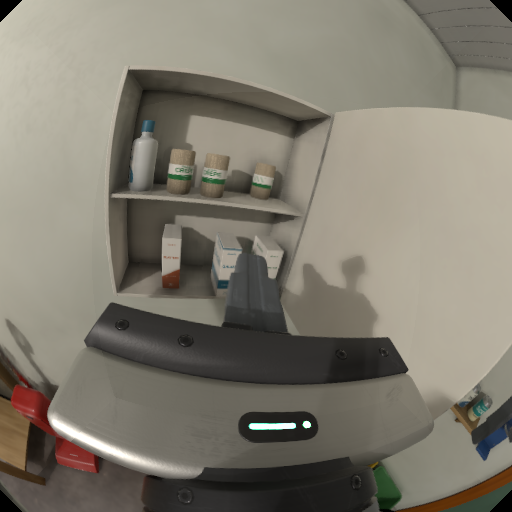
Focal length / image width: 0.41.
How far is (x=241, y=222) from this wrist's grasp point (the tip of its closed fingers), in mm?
342

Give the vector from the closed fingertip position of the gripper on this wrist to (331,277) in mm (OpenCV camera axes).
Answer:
(119, 25, 149)

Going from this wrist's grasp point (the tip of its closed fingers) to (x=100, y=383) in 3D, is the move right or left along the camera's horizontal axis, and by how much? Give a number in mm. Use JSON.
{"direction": "left", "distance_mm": 32}

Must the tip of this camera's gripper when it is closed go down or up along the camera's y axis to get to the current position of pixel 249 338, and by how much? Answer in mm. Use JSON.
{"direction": "down", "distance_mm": 18}

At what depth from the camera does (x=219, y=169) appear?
1.051ft

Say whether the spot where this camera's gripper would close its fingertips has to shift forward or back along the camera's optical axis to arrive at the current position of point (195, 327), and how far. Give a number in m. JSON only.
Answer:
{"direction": "back", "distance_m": 0.092}

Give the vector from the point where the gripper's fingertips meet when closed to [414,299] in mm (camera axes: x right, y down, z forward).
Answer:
(167, 37, 16)

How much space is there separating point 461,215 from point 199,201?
342 mm

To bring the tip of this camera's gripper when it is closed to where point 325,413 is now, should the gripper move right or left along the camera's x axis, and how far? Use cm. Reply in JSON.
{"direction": "right", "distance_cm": 2.2}

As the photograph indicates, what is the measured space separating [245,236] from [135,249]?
0.265 meters

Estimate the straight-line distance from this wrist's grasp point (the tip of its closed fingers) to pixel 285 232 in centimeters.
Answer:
31.3

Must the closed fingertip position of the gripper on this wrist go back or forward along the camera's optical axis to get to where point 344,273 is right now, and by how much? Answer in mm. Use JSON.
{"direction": "forward", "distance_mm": 123}

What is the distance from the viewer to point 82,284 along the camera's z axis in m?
0.420

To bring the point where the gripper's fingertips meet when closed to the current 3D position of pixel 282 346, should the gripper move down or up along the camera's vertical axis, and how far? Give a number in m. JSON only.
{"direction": "down", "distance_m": 0.021}

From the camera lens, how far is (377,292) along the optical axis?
0.713ft

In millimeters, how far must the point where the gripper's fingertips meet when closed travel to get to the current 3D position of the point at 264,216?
357

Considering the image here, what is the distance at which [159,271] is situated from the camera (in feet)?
1.428

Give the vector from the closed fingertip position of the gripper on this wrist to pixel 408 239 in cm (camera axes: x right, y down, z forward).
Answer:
(16.7, -2.5, 2.8)

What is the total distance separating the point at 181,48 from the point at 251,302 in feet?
1.619

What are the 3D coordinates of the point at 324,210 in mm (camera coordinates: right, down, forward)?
(113, -75, 325)
